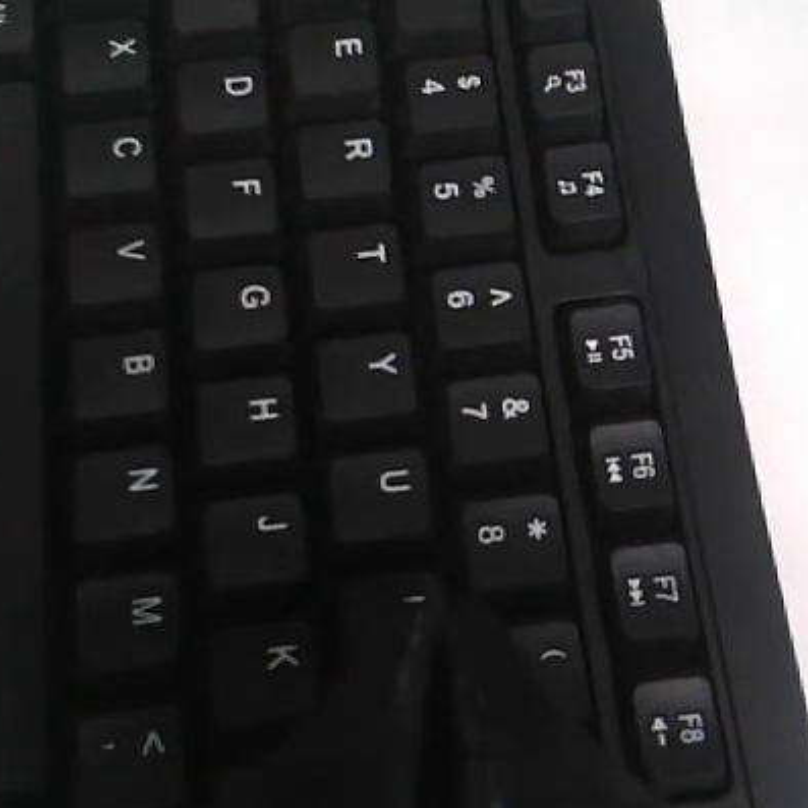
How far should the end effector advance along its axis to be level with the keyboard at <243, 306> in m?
about 0.057 metres
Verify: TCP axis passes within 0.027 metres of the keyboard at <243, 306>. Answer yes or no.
no
